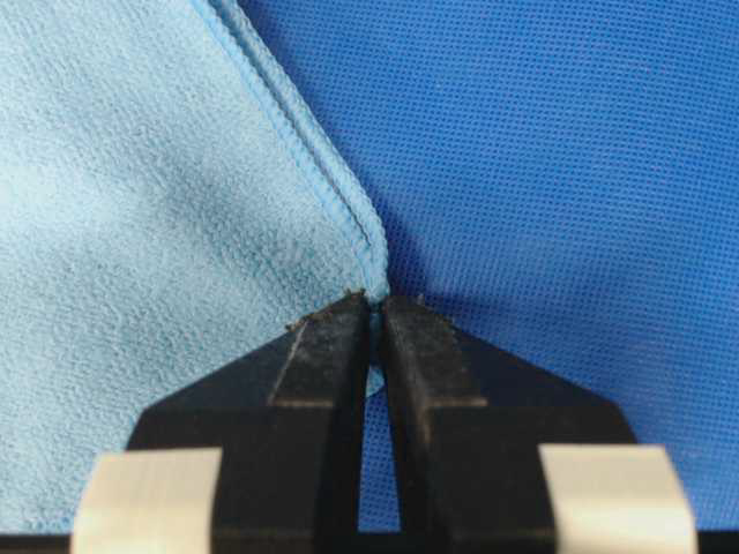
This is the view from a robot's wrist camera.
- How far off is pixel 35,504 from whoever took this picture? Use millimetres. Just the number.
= 167
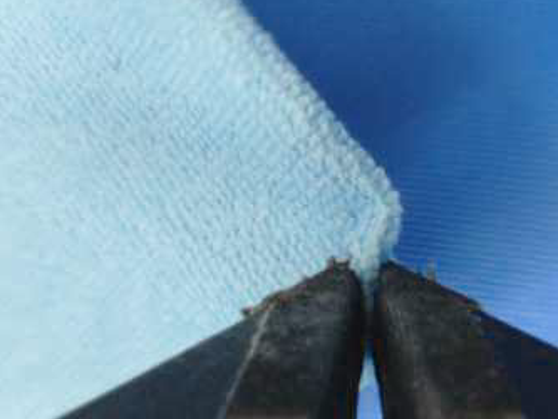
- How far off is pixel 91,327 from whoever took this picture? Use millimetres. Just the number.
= 195
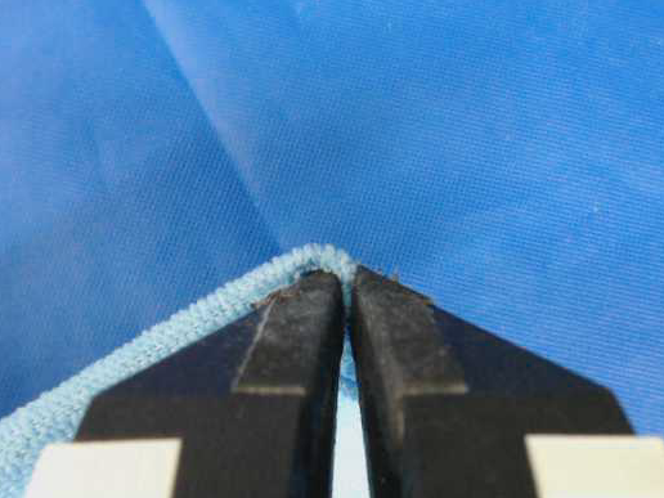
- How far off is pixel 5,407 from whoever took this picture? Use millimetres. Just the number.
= 224
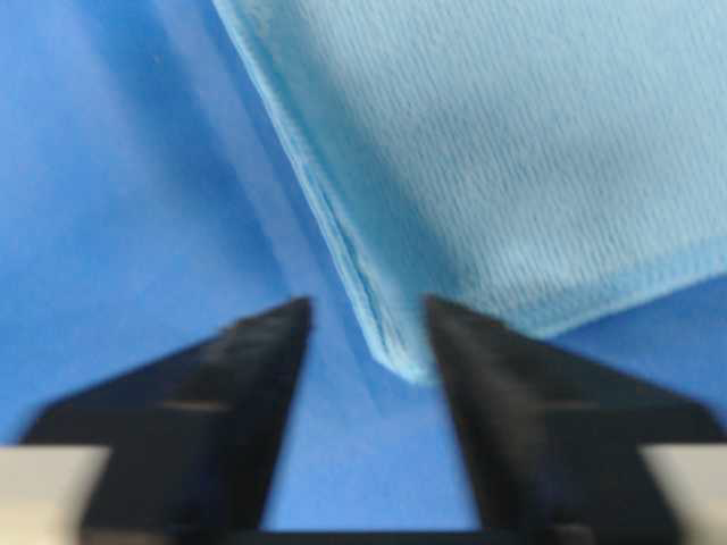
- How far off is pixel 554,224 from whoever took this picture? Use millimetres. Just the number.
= 185
